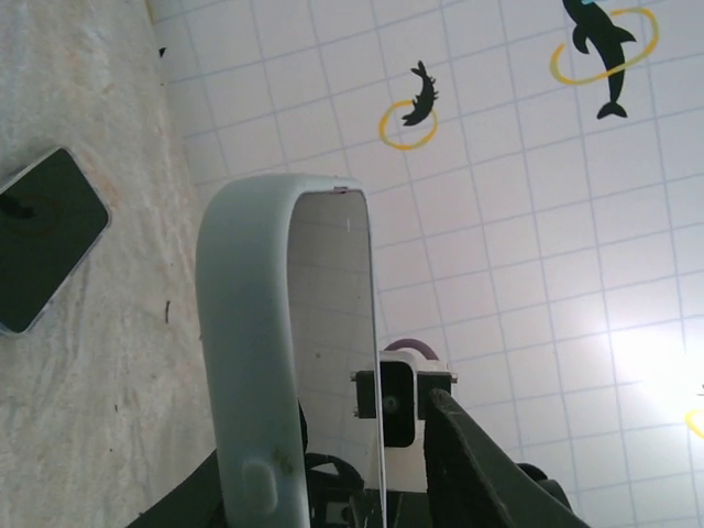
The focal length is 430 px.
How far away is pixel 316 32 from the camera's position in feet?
1.923

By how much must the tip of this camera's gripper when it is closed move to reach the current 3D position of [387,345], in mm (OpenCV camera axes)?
(54, 87, 554)

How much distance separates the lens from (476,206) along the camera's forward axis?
60.7 cm

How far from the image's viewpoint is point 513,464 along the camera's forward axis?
0.207 feet

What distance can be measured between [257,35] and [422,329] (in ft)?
1.574

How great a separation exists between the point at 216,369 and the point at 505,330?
0.633 metres

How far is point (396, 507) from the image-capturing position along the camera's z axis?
0.185 meters

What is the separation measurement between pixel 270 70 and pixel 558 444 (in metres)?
0.700

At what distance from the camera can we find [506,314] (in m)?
0.629

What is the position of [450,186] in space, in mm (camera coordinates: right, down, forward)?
(140, -112, 605)

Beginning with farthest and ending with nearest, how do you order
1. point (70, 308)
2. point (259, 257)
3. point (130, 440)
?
point (130, 440) > point (70, 308) > point (259, 257)

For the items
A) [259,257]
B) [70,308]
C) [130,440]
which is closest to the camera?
[259,257]

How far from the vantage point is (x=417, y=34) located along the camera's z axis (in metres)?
0.574

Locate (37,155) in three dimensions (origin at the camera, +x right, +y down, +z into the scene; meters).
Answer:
(-0.236, -0.083, 0.321)

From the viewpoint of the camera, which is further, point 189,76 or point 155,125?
point 189,76

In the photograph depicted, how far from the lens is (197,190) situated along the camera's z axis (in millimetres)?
638

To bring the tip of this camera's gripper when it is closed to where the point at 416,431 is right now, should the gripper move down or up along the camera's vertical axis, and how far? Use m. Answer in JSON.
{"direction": "down", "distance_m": 0.045}

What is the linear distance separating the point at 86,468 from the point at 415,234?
1.522 ft

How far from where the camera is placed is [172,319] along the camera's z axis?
453mm

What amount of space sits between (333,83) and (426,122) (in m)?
0.139

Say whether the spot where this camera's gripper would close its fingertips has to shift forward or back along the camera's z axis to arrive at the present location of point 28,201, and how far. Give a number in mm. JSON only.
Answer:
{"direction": "forward", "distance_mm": 193}

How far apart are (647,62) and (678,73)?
0.042m

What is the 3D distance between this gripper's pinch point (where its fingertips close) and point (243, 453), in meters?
0.044

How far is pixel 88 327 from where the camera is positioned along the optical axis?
336 millimetres

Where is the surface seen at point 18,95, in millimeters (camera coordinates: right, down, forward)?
(-246, -126, 316)

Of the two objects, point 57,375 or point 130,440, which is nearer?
point 57,375
